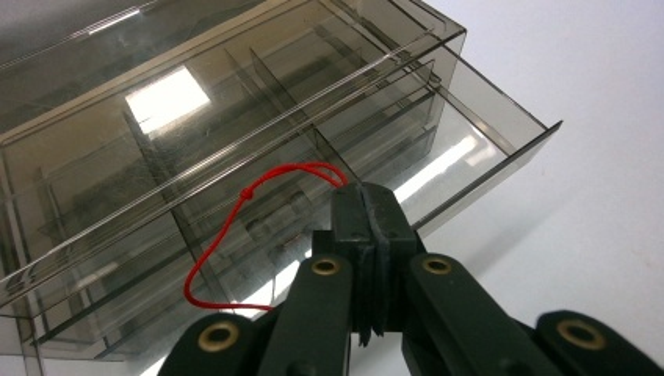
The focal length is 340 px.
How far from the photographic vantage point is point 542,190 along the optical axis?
0.23m

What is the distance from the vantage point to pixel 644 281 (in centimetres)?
20.2

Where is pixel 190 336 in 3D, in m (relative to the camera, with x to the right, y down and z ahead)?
(-0.024, 0.025, 0.056)

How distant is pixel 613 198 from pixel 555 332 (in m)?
0.23

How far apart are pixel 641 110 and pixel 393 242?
30.1 centimetres

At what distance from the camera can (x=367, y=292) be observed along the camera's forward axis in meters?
0.08

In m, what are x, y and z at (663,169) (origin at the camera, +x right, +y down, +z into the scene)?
(0.232, -0.013, 0.237)

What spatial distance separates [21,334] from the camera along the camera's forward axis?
134 mm

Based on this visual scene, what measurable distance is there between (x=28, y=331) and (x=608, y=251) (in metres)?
0.31

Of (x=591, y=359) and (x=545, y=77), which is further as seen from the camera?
(x=545, y=77)

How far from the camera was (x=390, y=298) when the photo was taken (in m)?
0.08

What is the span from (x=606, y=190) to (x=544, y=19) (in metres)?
0.19

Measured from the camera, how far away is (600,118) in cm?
26.2

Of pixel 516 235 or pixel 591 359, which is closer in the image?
pixel 591 359

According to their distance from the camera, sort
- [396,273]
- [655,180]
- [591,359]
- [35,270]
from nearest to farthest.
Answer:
[591,359] < [396,273] < [35,270] < [655,180]

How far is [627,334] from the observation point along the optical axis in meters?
0.19

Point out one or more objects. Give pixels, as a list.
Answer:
- red string [235, 227]
- box [218, 157]

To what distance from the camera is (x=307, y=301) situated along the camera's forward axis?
2.43 inches
